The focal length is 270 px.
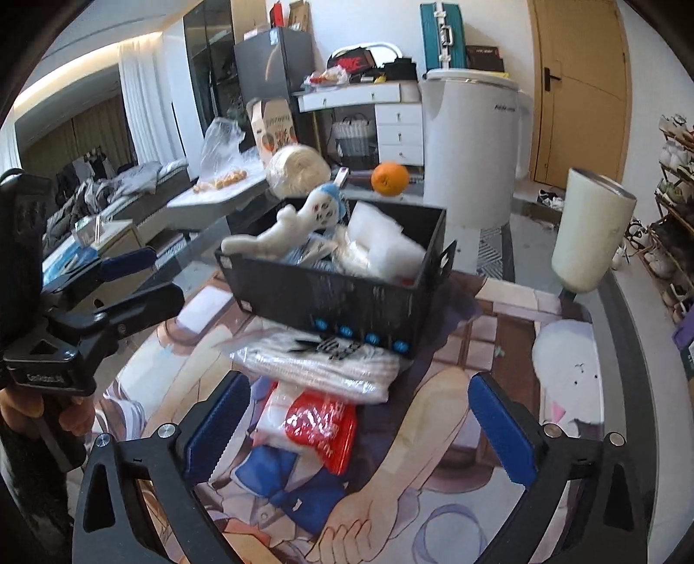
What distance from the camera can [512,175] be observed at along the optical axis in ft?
0.995

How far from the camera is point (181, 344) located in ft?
0.744

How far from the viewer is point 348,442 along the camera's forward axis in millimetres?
143

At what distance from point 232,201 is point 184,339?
0.815 m

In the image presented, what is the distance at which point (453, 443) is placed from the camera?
146 millimetres

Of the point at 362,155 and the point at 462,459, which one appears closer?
the point at 462,459

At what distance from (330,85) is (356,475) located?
7.322ft

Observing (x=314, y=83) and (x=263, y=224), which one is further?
(x=314, y=83)

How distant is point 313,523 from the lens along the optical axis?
115 mm

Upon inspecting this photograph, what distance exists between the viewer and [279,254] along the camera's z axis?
0.703 feet

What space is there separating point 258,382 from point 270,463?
67 mm

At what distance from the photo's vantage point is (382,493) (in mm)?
128

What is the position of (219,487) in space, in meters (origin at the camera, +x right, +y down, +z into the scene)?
(-0.095, 0.126, 0.128)

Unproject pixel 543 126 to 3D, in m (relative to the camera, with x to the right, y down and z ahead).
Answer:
(1.469, -1.397, 1.397)

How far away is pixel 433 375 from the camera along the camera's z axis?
0.186m

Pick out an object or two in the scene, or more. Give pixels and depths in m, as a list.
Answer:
- doll (295, 226): 0.212 m
- red packet (321, 427): 0.140 m

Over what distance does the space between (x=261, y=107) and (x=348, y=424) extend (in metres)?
1.243

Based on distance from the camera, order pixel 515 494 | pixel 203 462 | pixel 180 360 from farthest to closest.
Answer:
1. pixel 180 360
2. pixel 515 494
3. pixel 203 462
